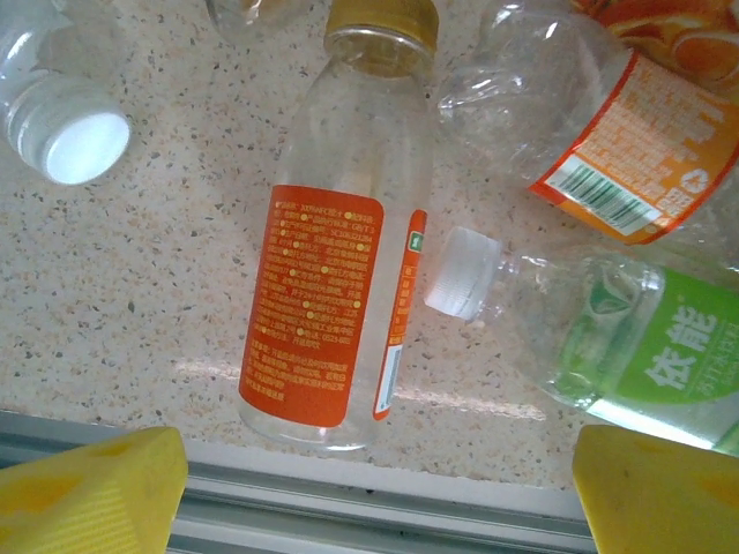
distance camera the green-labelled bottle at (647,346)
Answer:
0.139 meters.
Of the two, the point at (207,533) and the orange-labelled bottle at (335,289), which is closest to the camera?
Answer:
The orange-labelled bottle at (335,289).
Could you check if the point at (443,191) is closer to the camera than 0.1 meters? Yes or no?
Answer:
No.
